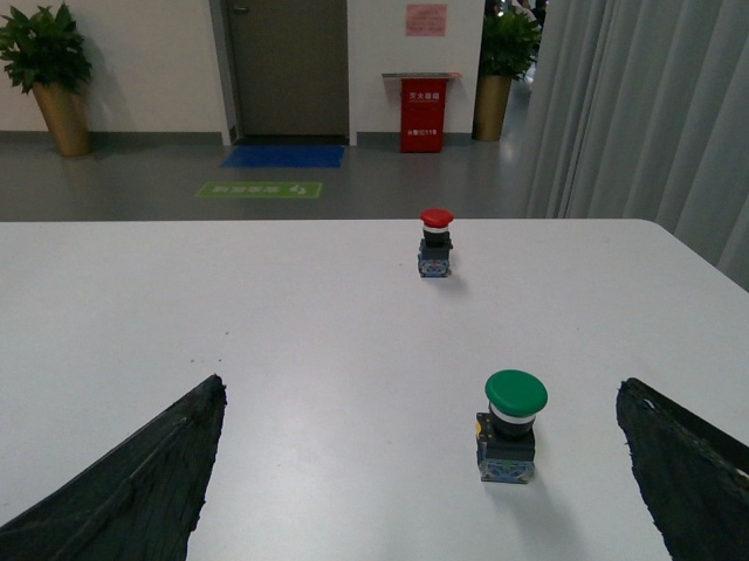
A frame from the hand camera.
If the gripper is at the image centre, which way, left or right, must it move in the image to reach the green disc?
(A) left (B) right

(B)

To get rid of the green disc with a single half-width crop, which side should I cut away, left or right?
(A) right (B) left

(A)

